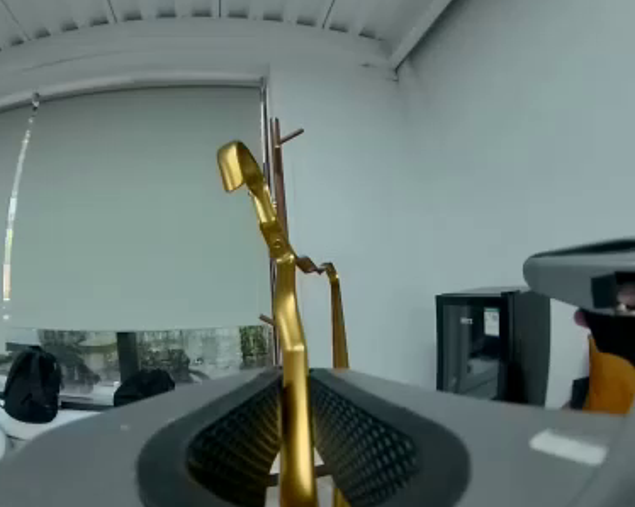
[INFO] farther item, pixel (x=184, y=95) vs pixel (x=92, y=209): pixel (x=184, y=95)
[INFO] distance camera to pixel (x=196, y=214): 1.4 meters
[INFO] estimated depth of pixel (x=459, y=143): 1.4 meters
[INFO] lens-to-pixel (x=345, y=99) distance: 1.6 meters
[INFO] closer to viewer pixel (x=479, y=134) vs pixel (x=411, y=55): pixel (x=479, y=134)
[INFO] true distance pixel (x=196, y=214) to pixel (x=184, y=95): 0.9 meters
